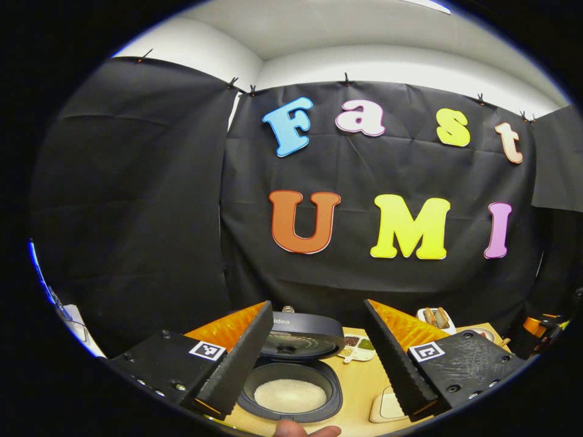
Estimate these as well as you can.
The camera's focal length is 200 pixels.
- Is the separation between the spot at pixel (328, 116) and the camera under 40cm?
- no
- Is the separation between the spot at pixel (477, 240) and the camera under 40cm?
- no
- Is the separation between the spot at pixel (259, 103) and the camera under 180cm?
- yes
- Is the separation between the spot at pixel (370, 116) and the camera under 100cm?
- yes
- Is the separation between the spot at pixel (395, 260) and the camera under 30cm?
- no
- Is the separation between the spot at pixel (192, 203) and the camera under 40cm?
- no
